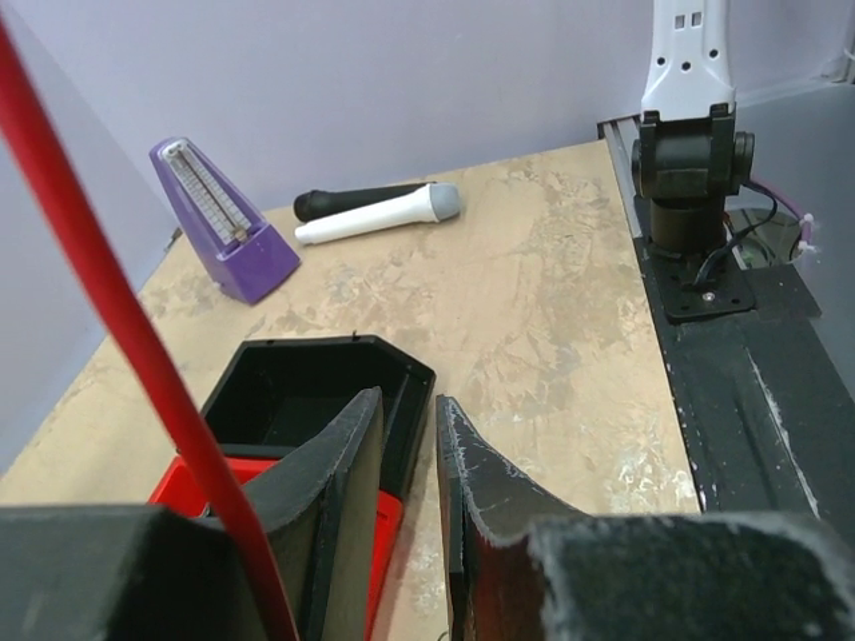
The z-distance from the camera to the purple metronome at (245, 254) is 63.9 cm.
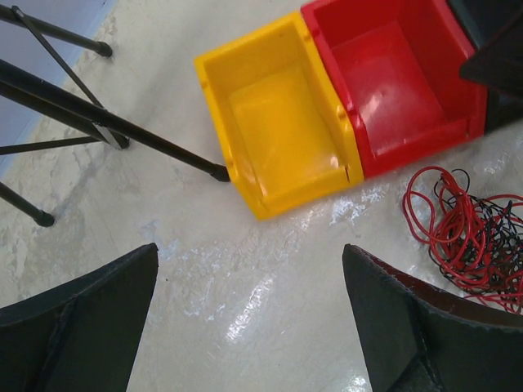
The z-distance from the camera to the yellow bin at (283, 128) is 37.4 cm.
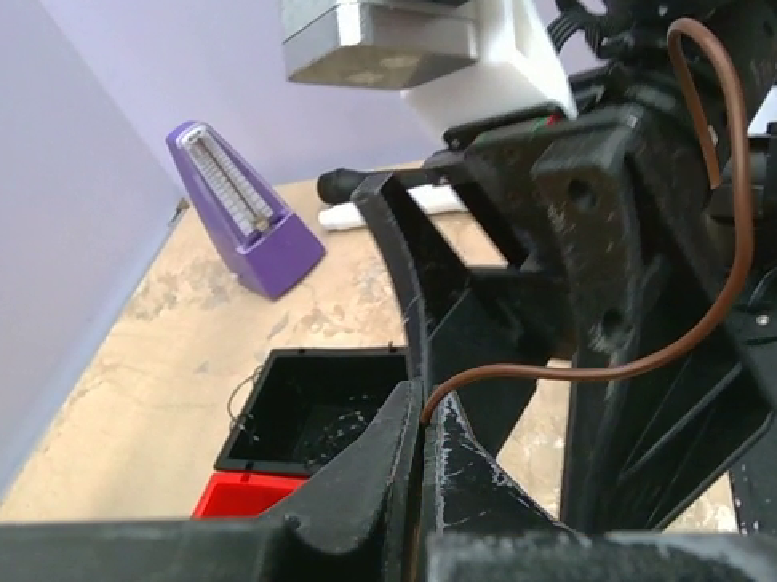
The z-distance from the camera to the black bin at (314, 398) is 58.3 cm.
